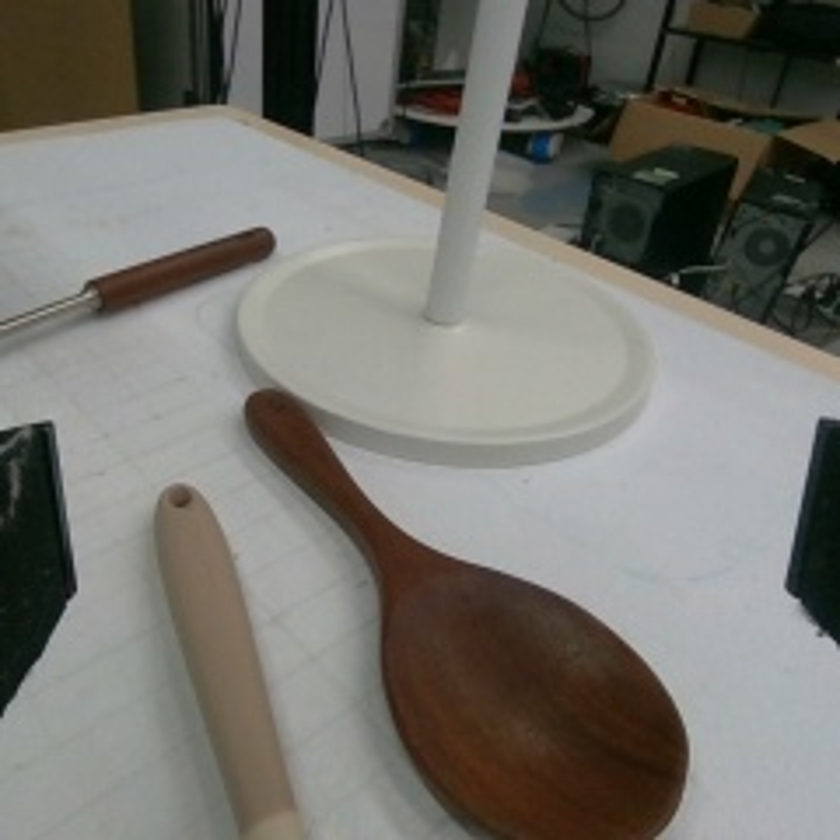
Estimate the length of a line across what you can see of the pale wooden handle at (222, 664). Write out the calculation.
Real size: about 1.9 cm
Edges: (190, 673), (258, 655)
Apparent size = sqrt((258 - 190)^2 + (673 - 655)^2) = 70 px
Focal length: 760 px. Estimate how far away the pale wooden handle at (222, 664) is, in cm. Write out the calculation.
Depth = focal length * real size / apparent size = 760 * 1.9 / 70 = 20.6 cm
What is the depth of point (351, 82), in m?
2.327
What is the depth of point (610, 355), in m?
0.366
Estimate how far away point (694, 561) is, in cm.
27.1
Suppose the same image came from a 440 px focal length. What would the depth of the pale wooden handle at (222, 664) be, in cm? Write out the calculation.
Depth = focal length * real size / apparent size = 440 * 1.9 / 70 = 11.9 cm
